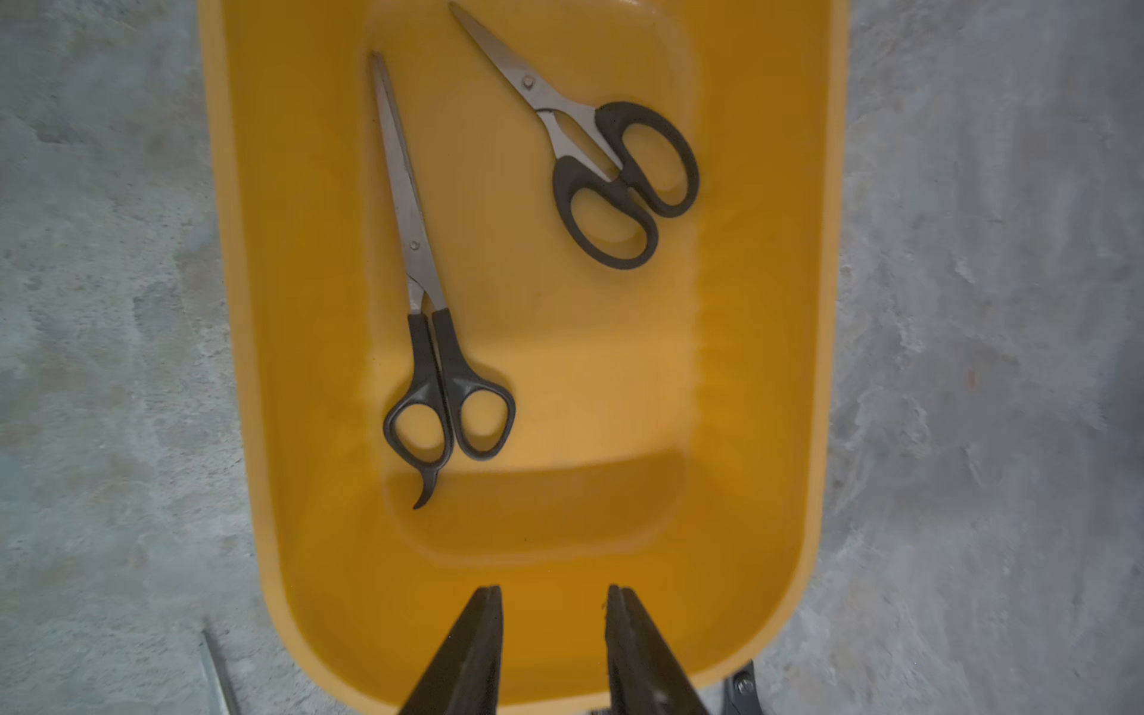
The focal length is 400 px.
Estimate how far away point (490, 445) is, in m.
0.165
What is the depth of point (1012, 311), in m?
0.192
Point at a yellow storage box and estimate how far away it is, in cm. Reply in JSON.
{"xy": [247, 347], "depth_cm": 9.8}
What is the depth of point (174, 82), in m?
0.140
